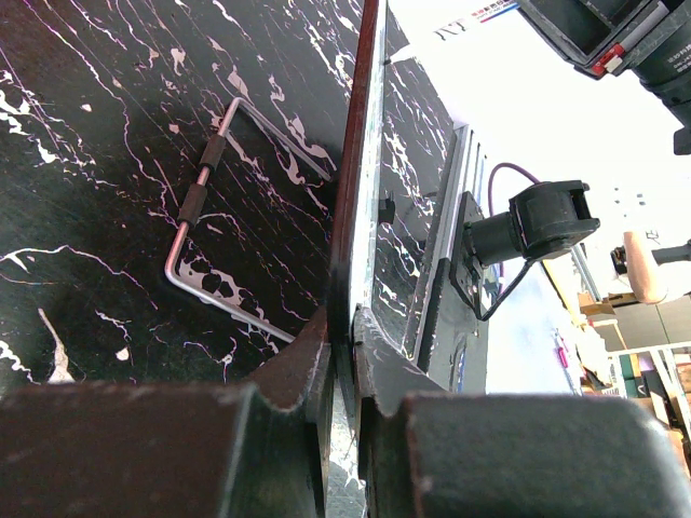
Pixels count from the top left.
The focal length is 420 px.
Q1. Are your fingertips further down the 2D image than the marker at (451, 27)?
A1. Yes.

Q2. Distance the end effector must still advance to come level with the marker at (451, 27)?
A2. Approx. 235 mm.

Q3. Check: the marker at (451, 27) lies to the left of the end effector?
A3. No

